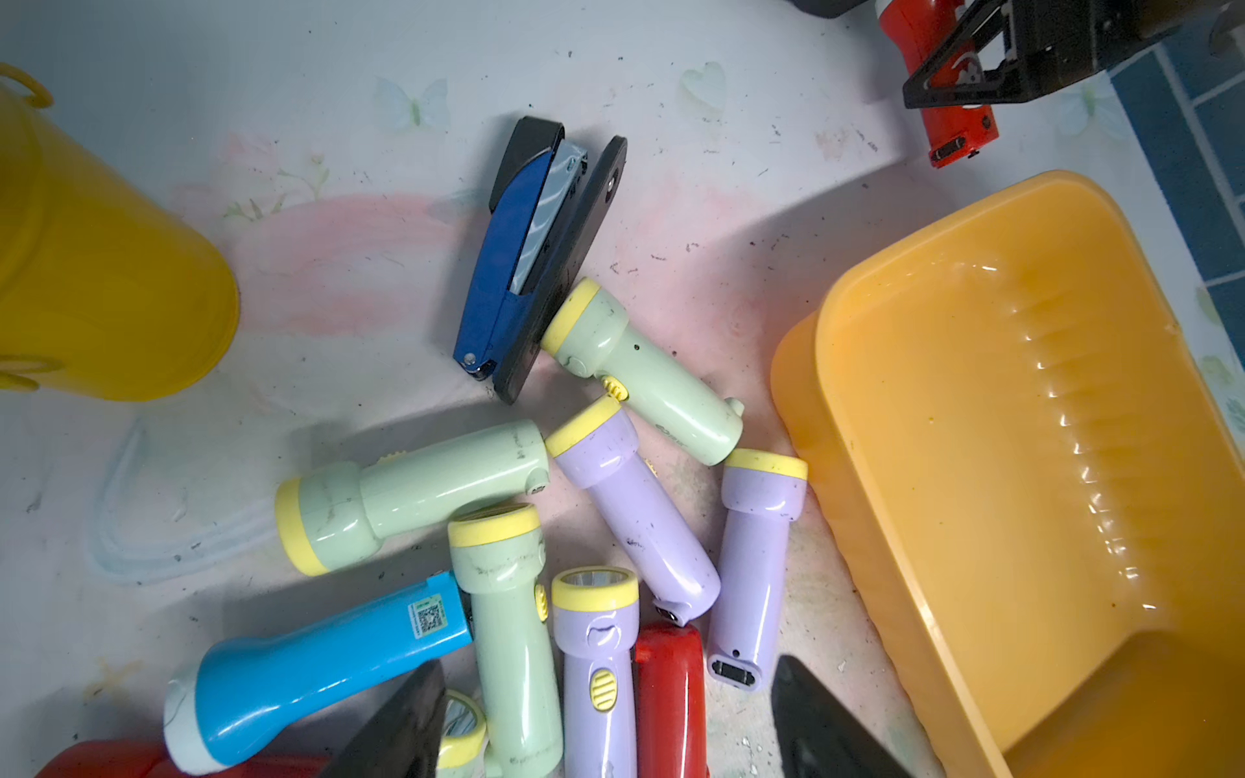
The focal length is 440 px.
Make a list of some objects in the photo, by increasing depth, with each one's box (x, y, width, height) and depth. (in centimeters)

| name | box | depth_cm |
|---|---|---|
| light green flashlight | [276, 420, 273, 155] | 19.1 |
| light green flashlight | [448, 504, 115, 274] | 20.2 |
| purple flashlight | [551, 567, 88, 211] | 20.9 |
| purple flashlight | [545, 395, 175, 231] | 22.1 |
| light green flashlight | [541, 278, 202, 188] | 22.6 |
| purple flashlight | [708, 449, 100, 242] | 23.8 |
| blue stapler | [454, 117, 172, 286] | 24.3 |
| yellow bucket | [771, 172, 474, 606] | 32.1 |

